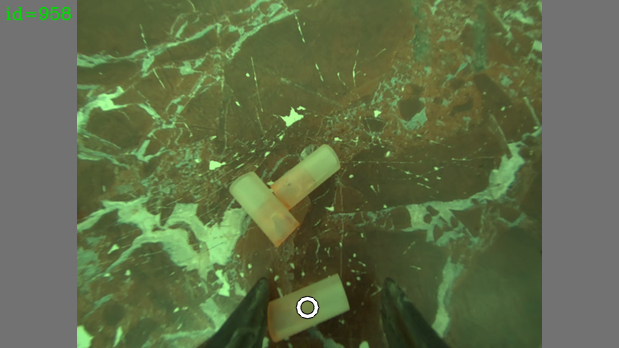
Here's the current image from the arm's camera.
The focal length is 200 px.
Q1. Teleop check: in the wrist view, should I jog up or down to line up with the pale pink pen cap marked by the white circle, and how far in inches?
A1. Down by 0.3 inches

